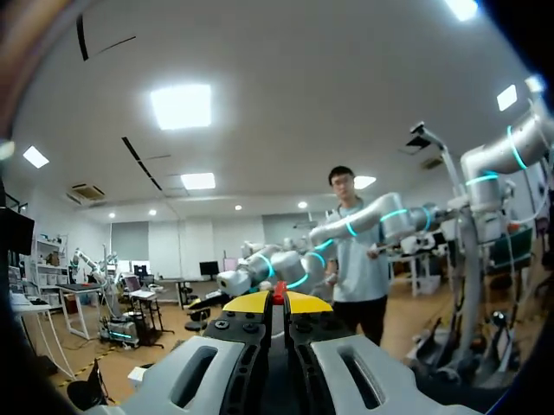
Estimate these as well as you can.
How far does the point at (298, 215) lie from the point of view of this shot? Approximately 5.96 metres.
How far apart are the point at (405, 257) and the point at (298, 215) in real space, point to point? Approximately 3.78 metres.
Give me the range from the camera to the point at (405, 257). Approximately 2.62 metres.
